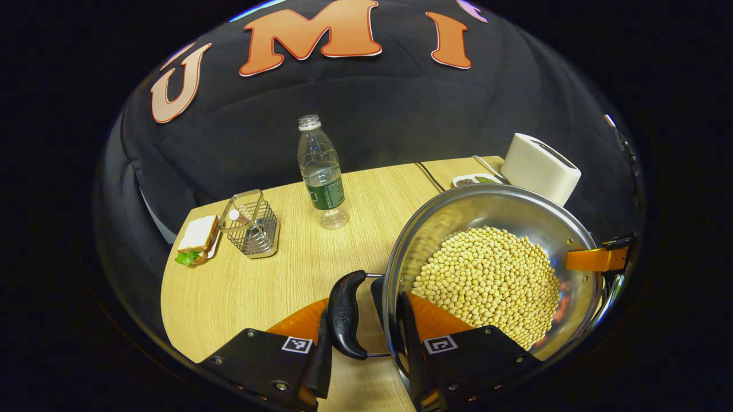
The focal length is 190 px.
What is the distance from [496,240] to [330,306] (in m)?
0.223

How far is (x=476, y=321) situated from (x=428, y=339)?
4.70 inches

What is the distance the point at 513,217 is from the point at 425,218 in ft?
0.506

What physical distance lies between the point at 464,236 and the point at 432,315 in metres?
0.148

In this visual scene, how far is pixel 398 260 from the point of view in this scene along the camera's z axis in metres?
0.134

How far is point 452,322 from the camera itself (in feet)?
0.254

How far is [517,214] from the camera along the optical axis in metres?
0.188

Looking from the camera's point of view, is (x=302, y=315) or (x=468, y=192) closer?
(x=302, y=315)

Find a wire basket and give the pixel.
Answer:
[252,225]

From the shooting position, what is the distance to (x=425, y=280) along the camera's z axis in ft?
0.562

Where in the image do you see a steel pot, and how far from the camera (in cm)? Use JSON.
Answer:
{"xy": [515, 212], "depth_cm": 18.8}

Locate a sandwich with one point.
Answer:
(197, 238)

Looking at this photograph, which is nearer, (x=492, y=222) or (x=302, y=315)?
(x=302, y=315)

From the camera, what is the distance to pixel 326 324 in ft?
0.292

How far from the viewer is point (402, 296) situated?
123mm

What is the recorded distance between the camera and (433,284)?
0.542 ft

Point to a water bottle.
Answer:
(322, 171)

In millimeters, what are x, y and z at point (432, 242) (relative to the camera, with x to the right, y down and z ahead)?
(72, 41, 188)

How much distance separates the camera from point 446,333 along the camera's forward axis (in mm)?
66

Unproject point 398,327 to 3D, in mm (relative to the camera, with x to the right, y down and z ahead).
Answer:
(20, 84, 91)

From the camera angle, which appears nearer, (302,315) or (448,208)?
(302,315)
